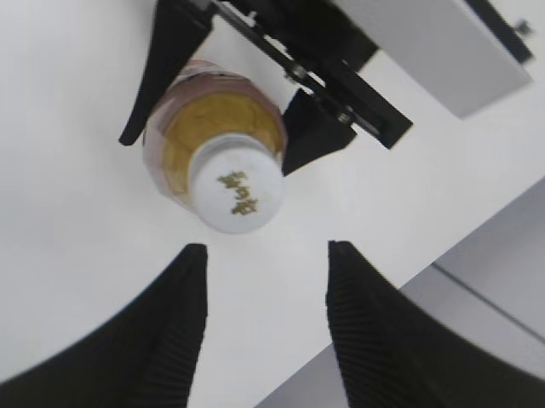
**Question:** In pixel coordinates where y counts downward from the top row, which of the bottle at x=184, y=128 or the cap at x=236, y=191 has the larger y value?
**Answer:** the cap

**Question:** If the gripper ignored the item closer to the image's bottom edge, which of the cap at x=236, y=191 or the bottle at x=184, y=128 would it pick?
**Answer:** the bottle

